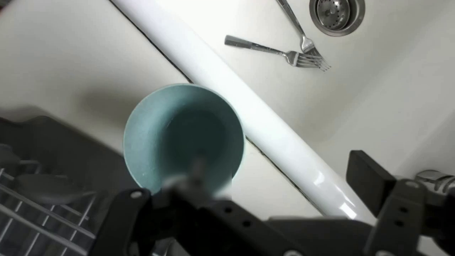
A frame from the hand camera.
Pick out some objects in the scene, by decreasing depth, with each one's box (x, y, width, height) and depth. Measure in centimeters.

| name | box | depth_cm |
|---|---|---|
| metal sink strainer | [310, 0, 55, 36] | 53.3 |
| silver fork | [277, 0, 54, 71] | 50.8 |
| silver fork | [225, 35, 97, 33] | 50.5 |
| white sink | [159, 0, 296, 178] | 48.9 |
| dish rack | [0, 116, 137, 140] | 20.8 |

